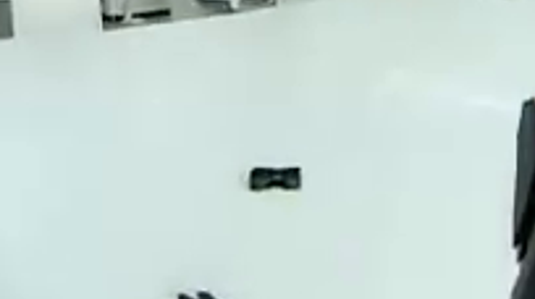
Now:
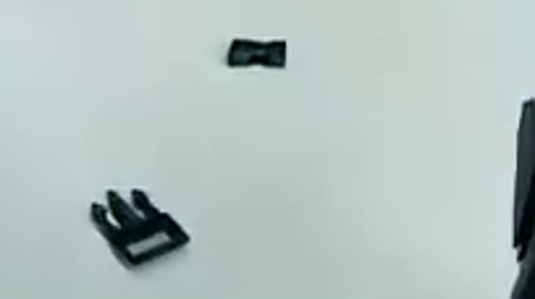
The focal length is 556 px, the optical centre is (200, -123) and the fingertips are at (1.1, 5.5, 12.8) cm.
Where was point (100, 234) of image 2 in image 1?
out of view
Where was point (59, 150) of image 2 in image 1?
[121, 265]
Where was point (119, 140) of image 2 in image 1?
[172, 254]
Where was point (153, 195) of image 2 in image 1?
[215, 295]
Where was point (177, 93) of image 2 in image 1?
[213, 214]
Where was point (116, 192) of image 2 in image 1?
[186, 294]
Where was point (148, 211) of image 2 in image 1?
out of view
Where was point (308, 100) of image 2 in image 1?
[328, 214]
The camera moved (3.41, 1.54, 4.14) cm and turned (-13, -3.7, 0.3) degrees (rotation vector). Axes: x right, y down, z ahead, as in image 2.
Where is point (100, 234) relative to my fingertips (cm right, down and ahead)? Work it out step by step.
Same point in image 1: out of view, so can't triangulate
Depth by eye ≈ 14.0 cm
Right of the camera ≈ -3.0 cm
Down from the camera ≈ 10.8 cm
From the fingertips = (right, down, depth) - fingertips = (-3.0, 10.8, 14.0) - (1.1, 5.5, 12.8) = (-4.1, 5.3, 1.2) cm
Is that point where the fingertips would close? no
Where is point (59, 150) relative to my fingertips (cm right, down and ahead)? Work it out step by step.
Same point in image 1: (121, 265)
Lens distortion: significant, but it mostly cancels in the depth
Corrected for the turn = (121, 265) rotated by (13, 3.7, -0.3) degrees = (166, 99)
Disparity in x = 166 - 59 = 107 px
Pixels from centre = 166 - 200 = -34 px
Depth = (focal length * move right - pixels from centre * move ahead) / disparity = (556 * 3.41 - (-34) * 4.14) / 107 = (1895.96 - (-140.76)) / 107 = 2036.72 / 107 = 19.0 cm
Right of the camera ≈ -5.5 cm
Down from the camera ≈ 10.5 cm
From the fingertips = (right, down, depth) - fingertips = (-5.5, 10.5, 19.0) - (1.1, 5.5, 12.8) = (-6.6, 5.0, 6.2) cm
Is that point where the fingertips would close? no
